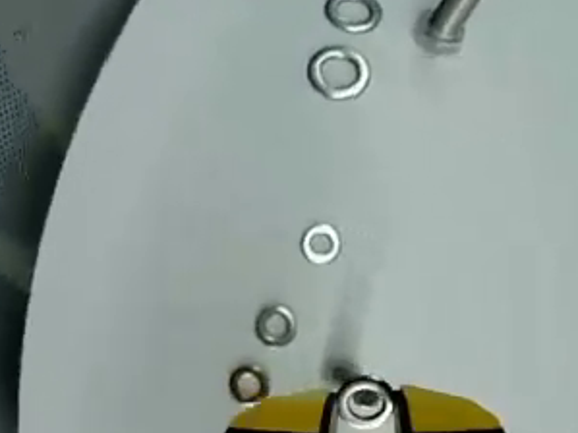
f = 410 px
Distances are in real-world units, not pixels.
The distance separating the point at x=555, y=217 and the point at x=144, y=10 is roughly 29.1 cm.
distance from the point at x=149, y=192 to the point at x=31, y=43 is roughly 12.1 cm
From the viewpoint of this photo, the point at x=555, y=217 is 20.8 cm away.
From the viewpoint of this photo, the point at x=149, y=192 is 20.2 cm away.
